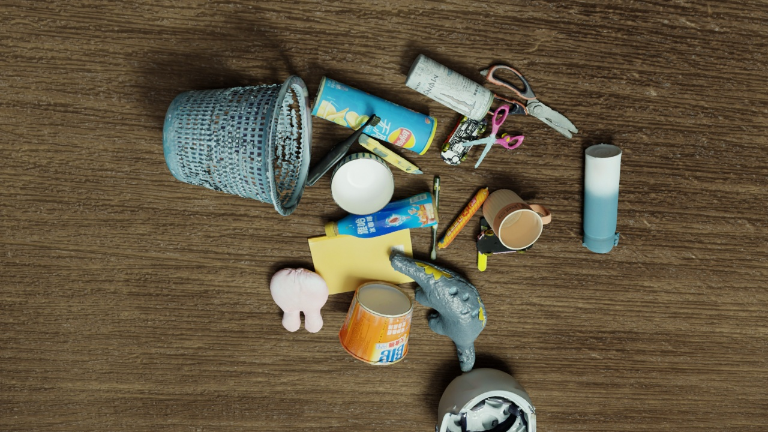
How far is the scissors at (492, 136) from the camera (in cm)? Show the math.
Edges: (475, 163), (523, 139)
Actual span across the line of sight ≈ 9.8 cm
Span in the image = √((523 − 475)² + (163 − 139)²) = 54 px
Focal length ≈ 550 px
Depth = focal length × actual span / span in the image = 550 × 9.8 / 54 = 99.8 cm
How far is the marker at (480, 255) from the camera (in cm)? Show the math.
Edges: (482, 218), (482, 271)
Actual span across the line of sight ≈ 10.9 cm
Span in the image = 271 − 218 = 53 px
Depth = focal length × actual span / span in the image = 550 × 10.9 / 53 = 113.1 cm
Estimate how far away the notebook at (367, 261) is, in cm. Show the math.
Edges: (313, 266), (412, 253)
Actual span across the line of sight ≈ 20.6 cm
Span in the image = √((412 − 313)² + (266 − 253)²) = 100 px
Depth = focal length × actual span / span in the image = 550 × 20.6 / 100 = 113.3 cm
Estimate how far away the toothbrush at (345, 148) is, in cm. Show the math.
Edges: (305, 184), (377, 116)
Actual span across the line of sight ≈ 17.4 cm
Span in the image = √((377 − 305)² + (184 − 116)²) = 99 px
Depth = focal length × actual span / span in the image = 550 × 17.4 / 99 = 96.7 cm
